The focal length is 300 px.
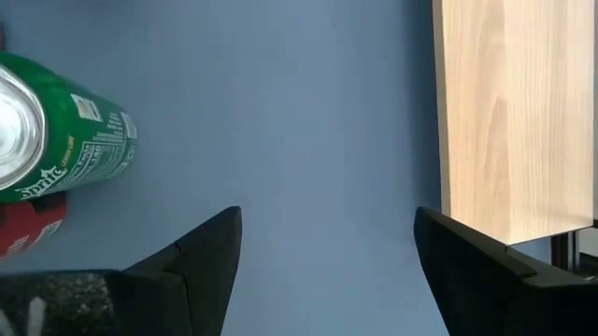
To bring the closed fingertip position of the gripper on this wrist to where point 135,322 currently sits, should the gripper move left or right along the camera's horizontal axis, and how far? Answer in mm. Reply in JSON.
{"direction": "left", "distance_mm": 36}

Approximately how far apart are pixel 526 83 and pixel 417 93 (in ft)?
0.348

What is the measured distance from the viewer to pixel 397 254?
31.1 cm

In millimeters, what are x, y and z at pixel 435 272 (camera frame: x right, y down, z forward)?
(40, 31, 90)

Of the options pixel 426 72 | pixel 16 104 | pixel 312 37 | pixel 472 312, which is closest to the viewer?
pixel 472 312

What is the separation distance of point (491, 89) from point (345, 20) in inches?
6.05

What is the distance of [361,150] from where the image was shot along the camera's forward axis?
292 mm

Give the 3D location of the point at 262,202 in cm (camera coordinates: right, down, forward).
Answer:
(-3.6, 2.9, 26.6)

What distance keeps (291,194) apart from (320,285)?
0.093m

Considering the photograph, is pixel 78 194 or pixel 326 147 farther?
pixel 326 147

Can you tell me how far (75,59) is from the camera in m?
0.219

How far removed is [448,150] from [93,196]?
299mm

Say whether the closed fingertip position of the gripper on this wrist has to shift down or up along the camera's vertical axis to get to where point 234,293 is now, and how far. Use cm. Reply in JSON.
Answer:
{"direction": "down", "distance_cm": 9.0}

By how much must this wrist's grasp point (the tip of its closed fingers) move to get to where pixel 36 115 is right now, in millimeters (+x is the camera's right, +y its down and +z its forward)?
(-114, -40, 7)

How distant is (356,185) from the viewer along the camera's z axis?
0.960 feet

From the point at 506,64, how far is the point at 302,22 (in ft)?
0.656

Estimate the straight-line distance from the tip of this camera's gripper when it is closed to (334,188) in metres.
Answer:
0.177

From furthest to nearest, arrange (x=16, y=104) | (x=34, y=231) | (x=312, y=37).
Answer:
(x=312, y=37) → (x=34, y=231) → (x=16, y=104)

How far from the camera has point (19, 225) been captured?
164 mm

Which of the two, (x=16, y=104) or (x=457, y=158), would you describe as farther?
(x=457, y=158)

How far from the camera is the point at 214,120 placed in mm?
250

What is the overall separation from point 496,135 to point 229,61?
0.848ft

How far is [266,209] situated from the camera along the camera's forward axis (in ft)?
0.878

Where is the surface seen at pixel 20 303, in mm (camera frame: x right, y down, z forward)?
(-33, 16, 35)

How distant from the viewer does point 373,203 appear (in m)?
0.299

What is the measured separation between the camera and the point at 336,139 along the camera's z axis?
283mm

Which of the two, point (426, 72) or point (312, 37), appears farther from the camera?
point (426, 72)
